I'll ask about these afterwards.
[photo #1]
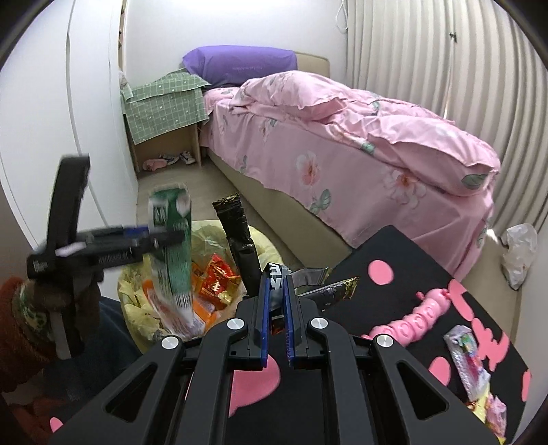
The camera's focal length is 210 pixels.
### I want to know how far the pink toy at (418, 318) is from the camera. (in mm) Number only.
183

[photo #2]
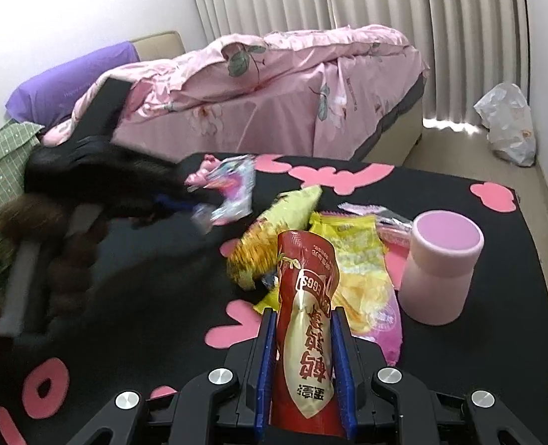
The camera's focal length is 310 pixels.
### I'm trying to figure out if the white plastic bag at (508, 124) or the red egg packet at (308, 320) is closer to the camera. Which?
red egg packet

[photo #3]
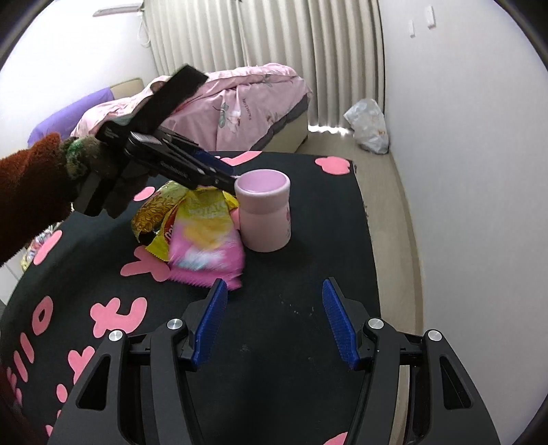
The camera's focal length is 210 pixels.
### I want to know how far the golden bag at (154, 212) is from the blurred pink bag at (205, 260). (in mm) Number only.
106

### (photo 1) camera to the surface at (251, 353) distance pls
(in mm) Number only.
68

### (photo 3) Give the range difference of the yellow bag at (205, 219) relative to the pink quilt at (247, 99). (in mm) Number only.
-478

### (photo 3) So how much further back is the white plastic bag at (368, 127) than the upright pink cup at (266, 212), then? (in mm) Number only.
1196

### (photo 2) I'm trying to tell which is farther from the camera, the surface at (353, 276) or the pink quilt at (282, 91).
pink quilt at (282, 91)

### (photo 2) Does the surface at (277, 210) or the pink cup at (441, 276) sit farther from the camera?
surface at (277, 210)

